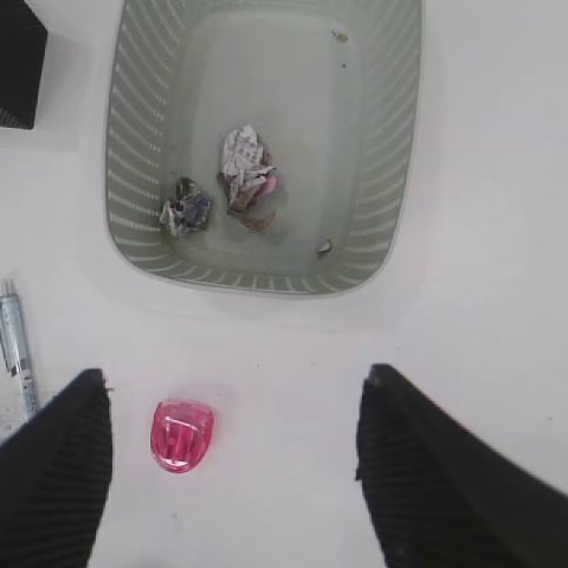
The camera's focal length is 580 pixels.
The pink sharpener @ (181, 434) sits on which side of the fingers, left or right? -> left
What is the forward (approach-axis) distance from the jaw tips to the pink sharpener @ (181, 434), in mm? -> 182
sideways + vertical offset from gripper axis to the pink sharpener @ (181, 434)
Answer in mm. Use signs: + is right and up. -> [-28, -171]
